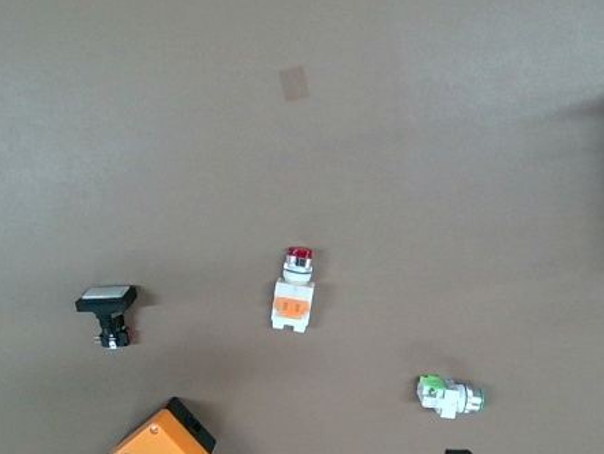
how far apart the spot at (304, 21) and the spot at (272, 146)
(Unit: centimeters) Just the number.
11.9
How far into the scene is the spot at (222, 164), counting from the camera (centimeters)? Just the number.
52.5
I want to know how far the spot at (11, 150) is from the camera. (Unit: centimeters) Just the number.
53.5
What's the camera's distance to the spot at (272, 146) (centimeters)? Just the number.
52.0
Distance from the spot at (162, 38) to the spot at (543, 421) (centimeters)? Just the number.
54.6
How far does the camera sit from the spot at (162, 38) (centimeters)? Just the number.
51.4
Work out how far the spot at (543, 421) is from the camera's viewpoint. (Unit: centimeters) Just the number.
53.9
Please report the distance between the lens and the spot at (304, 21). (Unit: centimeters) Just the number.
50.4
